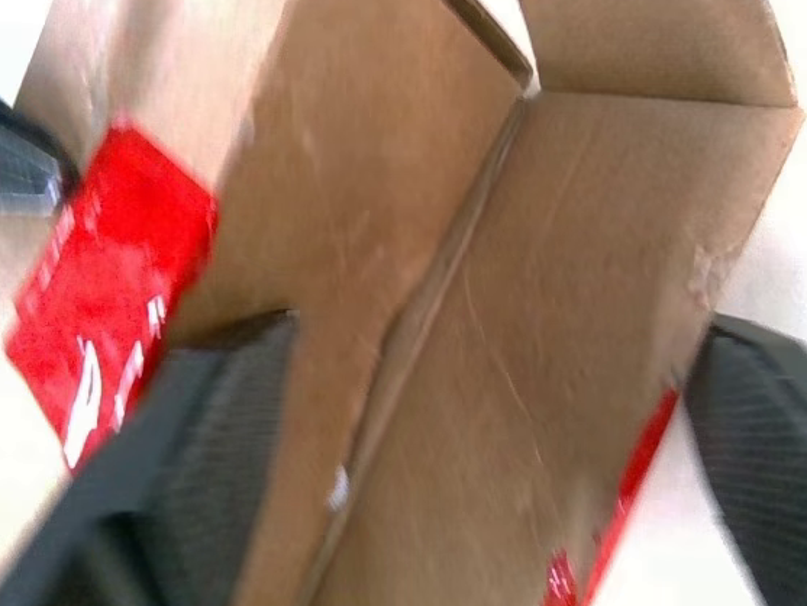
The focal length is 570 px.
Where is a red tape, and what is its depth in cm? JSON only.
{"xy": [129, 247], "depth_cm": 9.0}
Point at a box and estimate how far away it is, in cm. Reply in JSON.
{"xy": [502, 261], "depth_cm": 12.0}
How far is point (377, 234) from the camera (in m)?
0.12
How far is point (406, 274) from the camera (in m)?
0.13
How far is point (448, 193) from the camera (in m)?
0.13
